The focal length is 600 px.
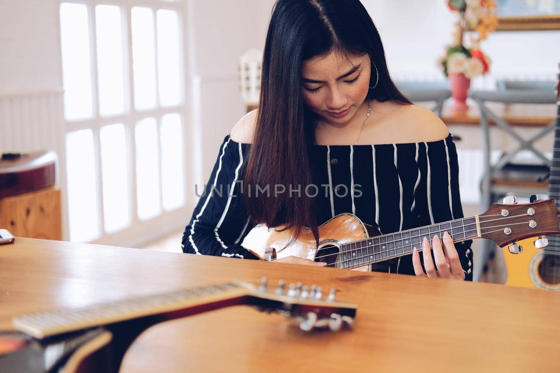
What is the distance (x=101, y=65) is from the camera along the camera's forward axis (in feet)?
10.3

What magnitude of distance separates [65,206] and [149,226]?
2.78 feet

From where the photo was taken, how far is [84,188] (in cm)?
305

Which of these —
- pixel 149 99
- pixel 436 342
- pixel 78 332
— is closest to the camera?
pixel 78 332

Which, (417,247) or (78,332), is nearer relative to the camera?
(78,332)

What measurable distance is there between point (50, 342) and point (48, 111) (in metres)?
2.46

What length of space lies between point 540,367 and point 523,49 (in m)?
4.25

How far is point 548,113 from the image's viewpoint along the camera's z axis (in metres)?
3.06

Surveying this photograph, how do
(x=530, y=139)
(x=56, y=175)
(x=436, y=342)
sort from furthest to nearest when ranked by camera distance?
(x=530, y=139)
(x=56, y=175)
(x=436, y=342)

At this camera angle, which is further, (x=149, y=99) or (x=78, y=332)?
(x=149, y=99)

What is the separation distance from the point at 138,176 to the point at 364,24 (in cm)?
249

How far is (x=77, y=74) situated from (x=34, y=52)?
1.25 feet

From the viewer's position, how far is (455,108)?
3436 mm

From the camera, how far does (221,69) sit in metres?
4.21

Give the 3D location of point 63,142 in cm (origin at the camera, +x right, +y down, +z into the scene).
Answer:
(-103, -21, 285)

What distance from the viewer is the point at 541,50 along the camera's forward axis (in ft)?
14.2

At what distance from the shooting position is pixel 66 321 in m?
0.49

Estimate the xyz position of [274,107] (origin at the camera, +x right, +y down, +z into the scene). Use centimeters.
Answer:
(-1, -17, 129)

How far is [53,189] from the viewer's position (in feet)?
6.95

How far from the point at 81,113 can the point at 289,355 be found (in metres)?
2.71

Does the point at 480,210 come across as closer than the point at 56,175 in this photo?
No

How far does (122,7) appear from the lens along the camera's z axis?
3260mm

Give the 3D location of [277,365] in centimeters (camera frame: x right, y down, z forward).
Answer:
(0, 17, 56)
